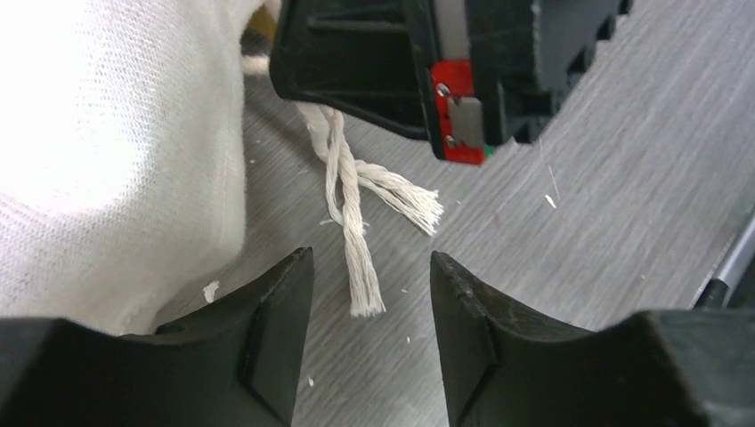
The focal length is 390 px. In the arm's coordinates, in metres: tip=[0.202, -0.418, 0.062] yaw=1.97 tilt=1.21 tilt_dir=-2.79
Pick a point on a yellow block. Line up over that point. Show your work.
Yellow block: at (263, 24)
Spot straight below the gripper: (360, 280)
Gap right in the picture ~ -0.057 m
Gap up in the picture ~ 0.132 m
Picture right, in the arm's axes = (cos(yaw), sin(yaw)) = (cos(1.97), sin(1.97)) = (-0.389, 0.921)
Picture up, in the arm's axes = (-sin(yaw), cos(yaw)) = (-0.921, -0.389)
Move = gap right * picture right + gap up * picture up = -0.057 * (-0.389, 0.921) + 0.132 * (-0.921, -0.389) = (-0.099, -0.104) m
Target = tip + move = (0.202, -0.418) + (-0.099, -0.104) = (0.103, -0.522) m
Distance to move = sqrt((-0.099)**2 + (-0.104)**2) = 0.144 m
Lined up already (within 0.02 m)? 0.144 >= 0.02, so no
